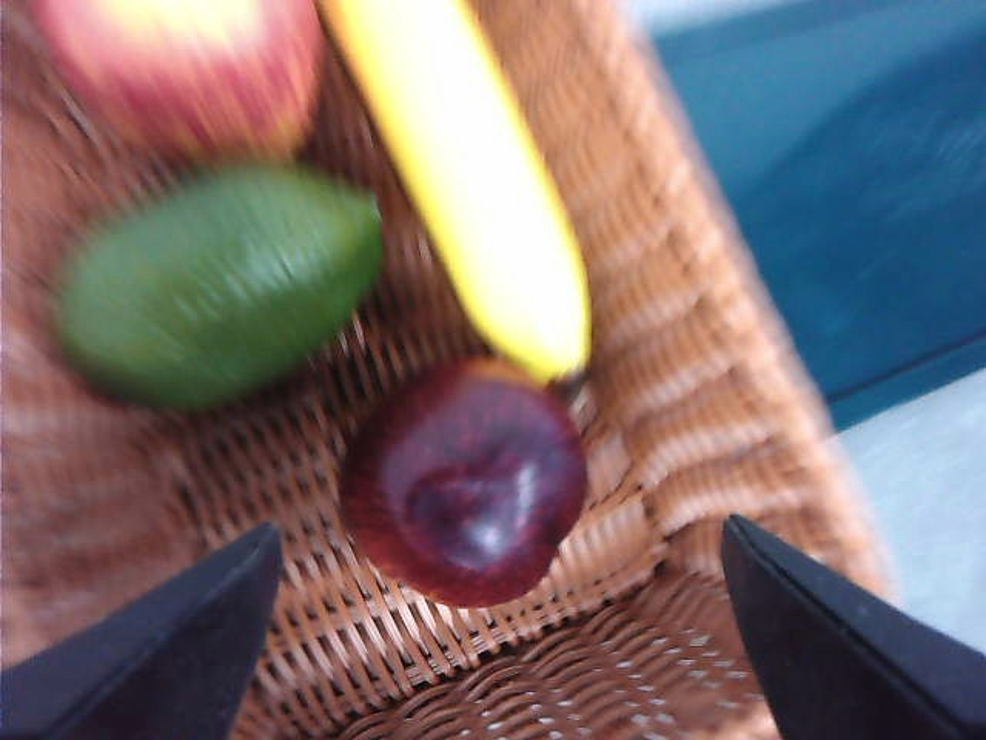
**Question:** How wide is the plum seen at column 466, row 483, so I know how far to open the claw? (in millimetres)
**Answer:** approximately 58 millimetres

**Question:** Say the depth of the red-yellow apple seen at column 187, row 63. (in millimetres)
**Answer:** approximately 169 millimetres

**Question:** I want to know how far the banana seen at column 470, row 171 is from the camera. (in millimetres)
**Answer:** approximately 194 millimetres

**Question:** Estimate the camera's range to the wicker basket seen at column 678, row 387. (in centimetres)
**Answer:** approximately 20.1 centimetres

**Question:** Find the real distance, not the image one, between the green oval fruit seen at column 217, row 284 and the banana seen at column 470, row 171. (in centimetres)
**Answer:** approximately 7.3 centimetres

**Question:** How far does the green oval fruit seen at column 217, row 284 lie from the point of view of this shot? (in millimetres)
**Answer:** approximately 167 millimetres

